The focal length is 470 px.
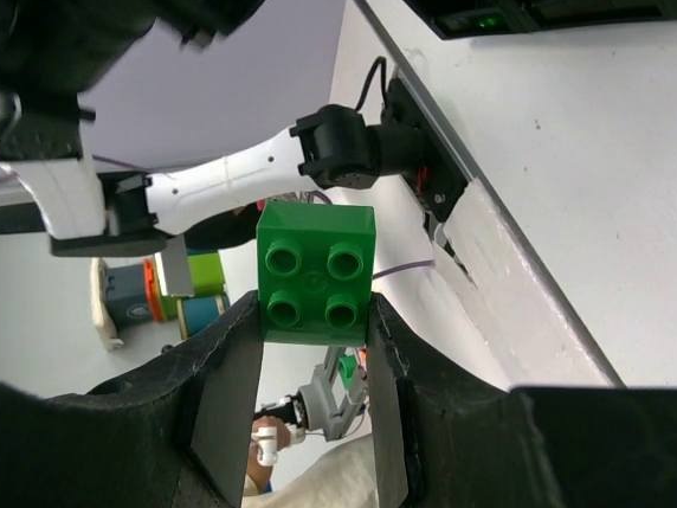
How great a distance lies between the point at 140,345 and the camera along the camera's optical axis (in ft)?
9.033

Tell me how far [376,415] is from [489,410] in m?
0.065

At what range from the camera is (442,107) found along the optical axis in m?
0.518

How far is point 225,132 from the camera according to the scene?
32.51 inches

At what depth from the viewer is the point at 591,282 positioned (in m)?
0.363

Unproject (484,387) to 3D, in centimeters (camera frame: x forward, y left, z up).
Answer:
(7.5, -2.3, -2.1)

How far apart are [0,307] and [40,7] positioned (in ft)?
10.218

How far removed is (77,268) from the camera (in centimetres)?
289.8

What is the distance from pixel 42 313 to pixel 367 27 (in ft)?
9.351

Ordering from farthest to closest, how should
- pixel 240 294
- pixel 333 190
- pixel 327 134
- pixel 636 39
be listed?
pixel 240 294 > pixel 333 190 > pixel 327 134 > pixel 636 39

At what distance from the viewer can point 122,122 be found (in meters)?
0.743

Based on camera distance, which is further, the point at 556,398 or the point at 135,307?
the point at 135,307

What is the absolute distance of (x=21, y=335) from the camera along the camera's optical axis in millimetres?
2656

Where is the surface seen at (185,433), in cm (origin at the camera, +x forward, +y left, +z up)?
(6.9, 2.3, -2.7)

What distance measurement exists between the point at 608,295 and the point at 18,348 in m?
3.087

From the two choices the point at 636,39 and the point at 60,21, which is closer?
the point at 60,21

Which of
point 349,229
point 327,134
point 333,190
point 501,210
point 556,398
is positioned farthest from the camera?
point 333,190

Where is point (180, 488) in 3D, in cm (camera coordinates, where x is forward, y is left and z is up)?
(6.9, 2.4, -3.5)

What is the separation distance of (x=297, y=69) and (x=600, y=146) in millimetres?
556

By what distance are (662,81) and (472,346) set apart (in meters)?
0.349

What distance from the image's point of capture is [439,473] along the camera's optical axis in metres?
0.056

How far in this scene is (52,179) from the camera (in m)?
0.380
